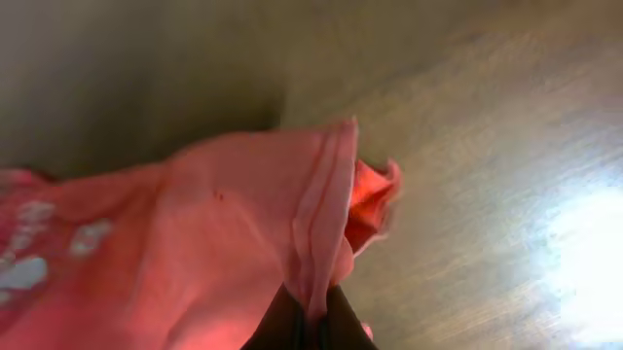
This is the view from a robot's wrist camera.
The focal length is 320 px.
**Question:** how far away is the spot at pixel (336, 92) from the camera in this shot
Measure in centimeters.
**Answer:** The depth is 32.3cm.

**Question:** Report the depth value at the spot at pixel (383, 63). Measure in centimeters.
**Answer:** 31.0cm from the camera.

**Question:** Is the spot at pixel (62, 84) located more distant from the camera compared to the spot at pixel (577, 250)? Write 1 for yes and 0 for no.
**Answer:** 1

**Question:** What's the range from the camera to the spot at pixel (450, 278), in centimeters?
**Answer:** I'd estimate 30.6cm.

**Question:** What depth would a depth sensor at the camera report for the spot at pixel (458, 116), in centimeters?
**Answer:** The camera is 29.7cm from the spot at pixel (458, 116).

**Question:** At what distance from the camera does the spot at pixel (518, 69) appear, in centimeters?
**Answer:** Around 28.2cm.

